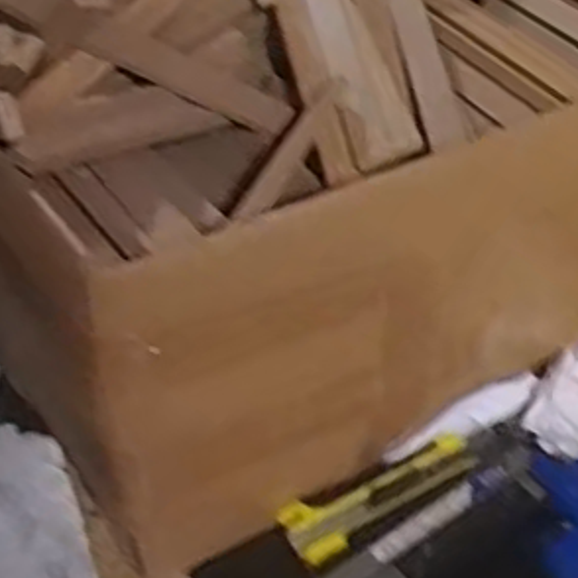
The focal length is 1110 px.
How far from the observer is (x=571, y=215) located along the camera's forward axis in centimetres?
56.7

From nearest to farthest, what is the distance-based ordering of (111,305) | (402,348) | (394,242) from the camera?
(111,305), (394,242), (402,348)

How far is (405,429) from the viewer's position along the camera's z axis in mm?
636

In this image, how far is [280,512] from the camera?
62.2 cm

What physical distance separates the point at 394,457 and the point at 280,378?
0.422ft

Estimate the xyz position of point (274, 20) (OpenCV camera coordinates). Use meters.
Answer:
(-0.009, -0.166, 0.686)

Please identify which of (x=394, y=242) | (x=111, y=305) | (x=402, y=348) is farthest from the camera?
(x=402, y=348)

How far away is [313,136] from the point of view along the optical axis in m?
0.597

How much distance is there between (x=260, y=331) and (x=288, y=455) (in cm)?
10.5

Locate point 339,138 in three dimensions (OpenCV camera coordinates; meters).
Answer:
(0.028, -0.082, 0.602)

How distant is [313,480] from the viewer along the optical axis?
623mm

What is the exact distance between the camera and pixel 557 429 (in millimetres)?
644

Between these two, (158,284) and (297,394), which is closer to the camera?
(158,284)

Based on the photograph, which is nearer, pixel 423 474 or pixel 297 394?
pixel 297 394

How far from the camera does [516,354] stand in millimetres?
643

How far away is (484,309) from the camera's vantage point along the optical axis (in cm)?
58.3

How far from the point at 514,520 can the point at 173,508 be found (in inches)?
7.20

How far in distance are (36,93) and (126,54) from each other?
66mm

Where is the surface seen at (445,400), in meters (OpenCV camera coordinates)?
(0.091, 0.064, 0.637)

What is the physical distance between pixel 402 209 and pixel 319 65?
0.539ft

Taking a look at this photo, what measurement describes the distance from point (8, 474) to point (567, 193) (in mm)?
1210

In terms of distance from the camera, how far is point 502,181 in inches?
20.85

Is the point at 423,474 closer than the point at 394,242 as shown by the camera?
No
